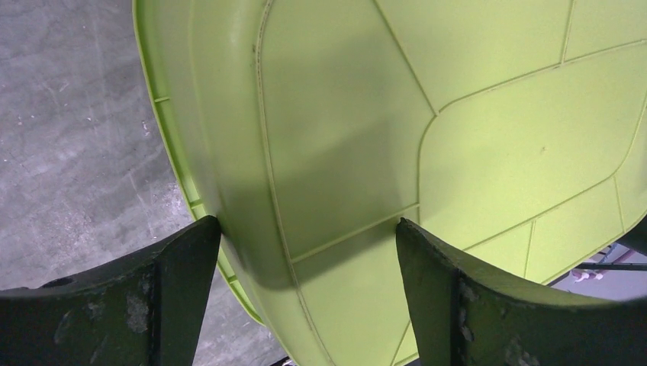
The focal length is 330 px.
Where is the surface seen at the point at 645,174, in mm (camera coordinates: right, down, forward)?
(229, -7, 232)

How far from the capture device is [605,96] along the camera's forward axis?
0.178 m

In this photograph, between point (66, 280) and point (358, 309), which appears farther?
point (358, 309)

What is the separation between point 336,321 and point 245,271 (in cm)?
5.2

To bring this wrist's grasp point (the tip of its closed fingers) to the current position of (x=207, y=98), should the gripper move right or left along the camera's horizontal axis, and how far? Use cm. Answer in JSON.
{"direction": "left", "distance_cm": 2.7}

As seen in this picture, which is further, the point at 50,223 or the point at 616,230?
the point at 616,230

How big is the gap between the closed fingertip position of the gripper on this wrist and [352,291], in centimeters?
3.7

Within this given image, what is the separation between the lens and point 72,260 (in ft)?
0.564

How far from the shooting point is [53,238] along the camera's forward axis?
0.539ft

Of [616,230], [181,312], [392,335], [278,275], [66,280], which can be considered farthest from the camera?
[616,230]

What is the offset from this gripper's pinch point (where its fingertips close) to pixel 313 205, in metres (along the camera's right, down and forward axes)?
(0.003, -0.010, -0.028)

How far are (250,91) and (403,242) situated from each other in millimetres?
86

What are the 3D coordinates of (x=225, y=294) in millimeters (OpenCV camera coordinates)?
(-65, 74, 220)

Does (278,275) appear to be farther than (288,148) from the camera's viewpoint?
Yes

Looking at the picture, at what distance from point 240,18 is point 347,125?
0.048 meters

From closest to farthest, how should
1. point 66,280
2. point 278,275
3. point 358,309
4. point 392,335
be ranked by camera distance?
point 66,280, point 278,275, point 358,309, point 392,335

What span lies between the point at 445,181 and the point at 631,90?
136 millimetres

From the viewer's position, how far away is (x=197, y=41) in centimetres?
8.7

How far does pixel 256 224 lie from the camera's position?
116 mm

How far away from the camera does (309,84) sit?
102mm

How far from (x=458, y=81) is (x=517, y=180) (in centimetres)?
7.6

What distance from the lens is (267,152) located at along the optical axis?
0.343ft

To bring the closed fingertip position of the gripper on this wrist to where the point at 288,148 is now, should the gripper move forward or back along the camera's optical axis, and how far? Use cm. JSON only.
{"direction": "back", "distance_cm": 4.2}

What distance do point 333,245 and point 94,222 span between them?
128 mm

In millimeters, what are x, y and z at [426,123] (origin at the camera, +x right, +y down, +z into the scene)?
(41, -24, 132)

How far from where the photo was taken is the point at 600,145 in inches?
7.68

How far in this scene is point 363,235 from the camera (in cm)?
13.9
